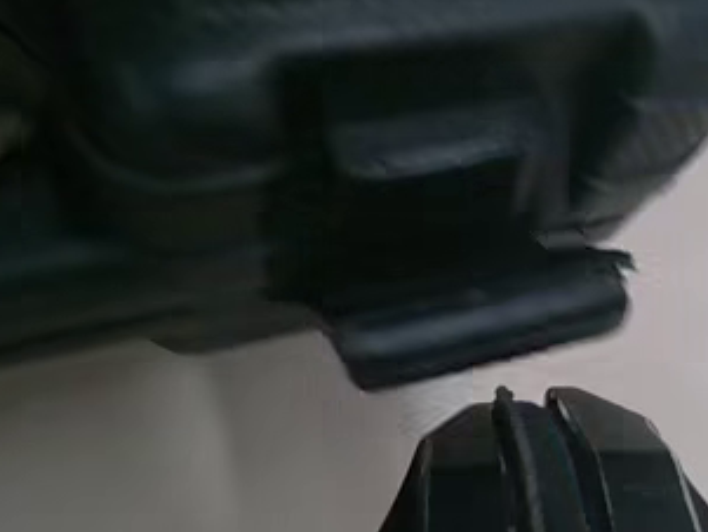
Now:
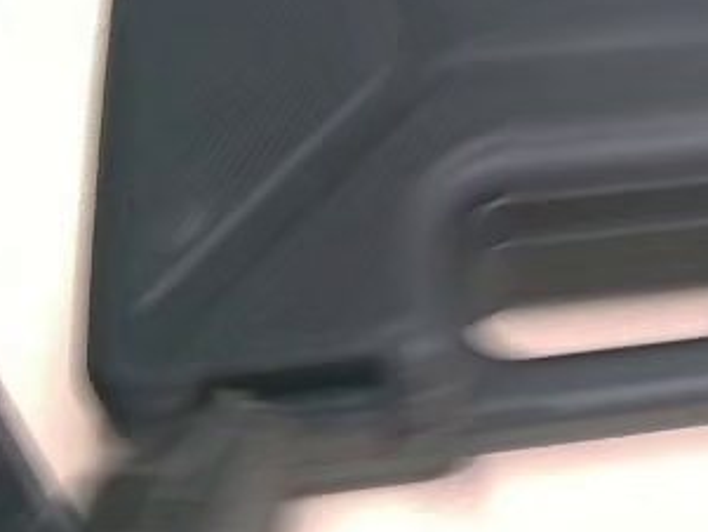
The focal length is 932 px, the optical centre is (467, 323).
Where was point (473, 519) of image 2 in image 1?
out of view
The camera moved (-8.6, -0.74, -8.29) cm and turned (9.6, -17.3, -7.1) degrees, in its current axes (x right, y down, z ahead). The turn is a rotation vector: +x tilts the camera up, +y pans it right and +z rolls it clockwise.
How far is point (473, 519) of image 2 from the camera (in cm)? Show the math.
In image 1: out of view, so can't triangulate
Depth ≈ 21.5 cm
